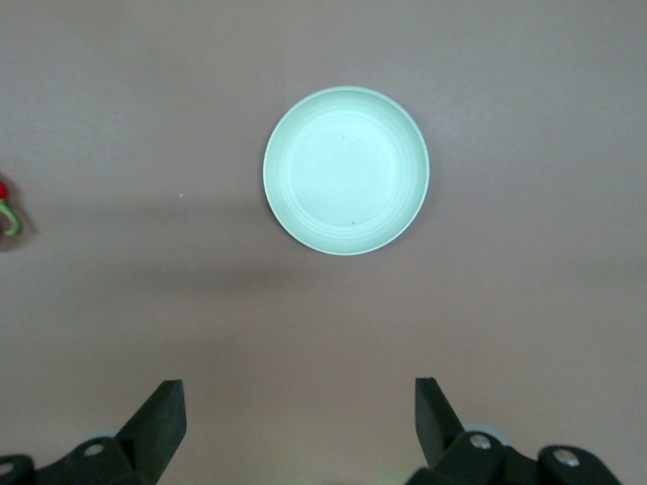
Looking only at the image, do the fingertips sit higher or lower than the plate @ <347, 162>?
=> In the image, the fingertips appear lower than the plate @ <347, 162>.
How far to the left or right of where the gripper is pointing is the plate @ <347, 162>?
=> I'd say 4.4 centimeters to the right.
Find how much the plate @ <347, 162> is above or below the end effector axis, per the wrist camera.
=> Should be 12.8 centimeters up.
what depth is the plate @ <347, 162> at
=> 54.4 centimeters, roughly.
